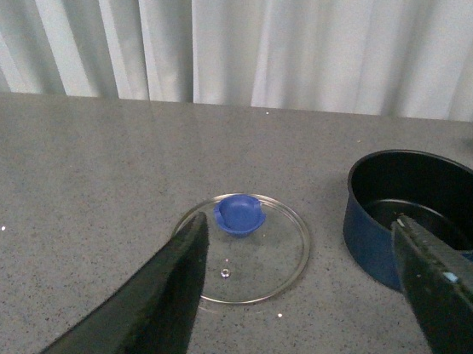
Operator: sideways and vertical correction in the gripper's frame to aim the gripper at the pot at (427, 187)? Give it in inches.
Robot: right 8.0 inches, down 7.6 inches
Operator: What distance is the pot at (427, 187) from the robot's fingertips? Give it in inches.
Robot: 15.8 inches
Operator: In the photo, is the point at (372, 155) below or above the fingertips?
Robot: above
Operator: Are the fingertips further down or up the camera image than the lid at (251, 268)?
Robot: up
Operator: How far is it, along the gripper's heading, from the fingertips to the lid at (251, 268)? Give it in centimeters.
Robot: 18.7 centimeters
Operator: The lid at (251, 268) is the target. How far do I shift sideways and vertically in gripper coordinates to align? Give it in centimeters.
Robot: left 2.6 centimeters, down 23.0 centimeters
